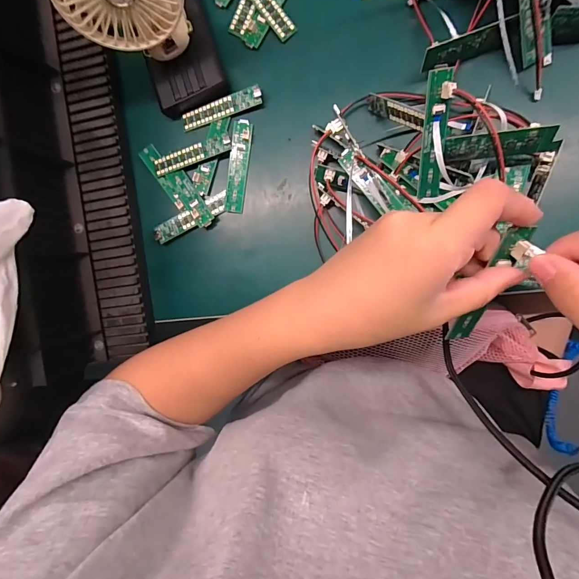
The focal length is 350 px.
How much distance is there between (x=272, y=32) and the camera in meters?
0.319

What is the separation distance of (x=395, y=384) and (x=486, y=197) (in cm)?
22.7

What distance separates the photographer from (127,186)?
0.343 metres

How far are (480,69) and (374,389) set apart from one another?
29.3cm

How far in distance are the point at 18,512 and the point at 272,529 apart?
12.8 cm

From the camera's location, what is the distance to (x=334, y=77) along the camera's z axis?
1.041 feet

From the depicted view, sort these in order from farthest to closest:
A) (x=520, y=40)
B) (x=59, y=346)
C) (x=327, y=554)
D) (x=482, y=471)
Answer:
(x=59, y=346)
(x=520, y=40)
(x=482, y=471)
(x=327, y=554)

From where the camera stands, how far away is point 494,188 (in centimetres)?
15.1

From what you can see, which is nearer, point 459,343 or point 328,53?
point 328,53

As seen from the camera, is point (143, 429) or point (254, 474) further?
point (143, 429)

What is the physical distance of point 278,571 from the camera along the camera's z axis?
0.165 m

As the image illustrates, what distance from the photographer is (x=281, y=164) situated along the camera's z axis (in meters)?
0.327

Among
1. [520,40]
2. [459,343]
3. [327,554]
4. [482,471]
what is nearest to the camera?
[327,554]

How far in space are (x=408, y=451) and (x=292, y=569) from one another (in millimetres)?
108

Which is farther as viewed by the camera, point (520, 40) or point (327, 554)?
point (520, 40)

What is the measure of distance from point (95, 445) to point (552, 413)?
0.478 meters

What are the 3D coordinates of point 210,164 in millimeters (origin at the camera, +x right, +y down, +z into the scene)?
(-76, -121, 336)

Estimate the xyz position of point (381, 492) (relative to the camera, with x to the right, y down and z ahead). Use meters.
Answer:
(0.055, 0.121, 0.210)

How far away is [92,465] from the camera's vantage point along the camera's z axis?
0.198 meters

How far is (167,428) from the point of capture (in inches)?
9.45

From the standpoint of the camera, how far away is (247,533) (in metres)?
0.166

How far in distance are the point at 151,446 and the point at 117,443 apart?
0.067 ft

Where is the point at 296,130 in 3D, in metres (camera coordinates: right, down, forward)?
(0.007, -0.148, 0.324)
